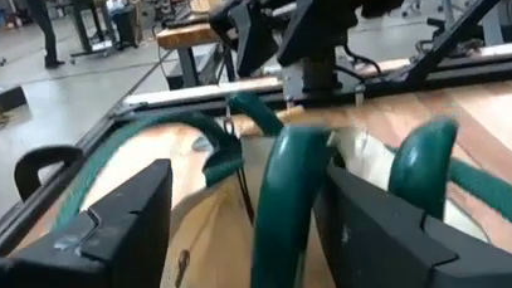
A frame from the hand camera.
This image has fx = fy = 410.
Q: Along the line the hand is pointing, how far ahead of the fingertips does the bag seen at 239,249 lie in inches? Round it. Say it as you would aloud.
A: five inches
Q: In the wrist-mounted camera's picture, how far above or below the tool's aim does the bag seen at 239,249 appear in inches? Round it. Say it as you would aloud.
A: five inches down
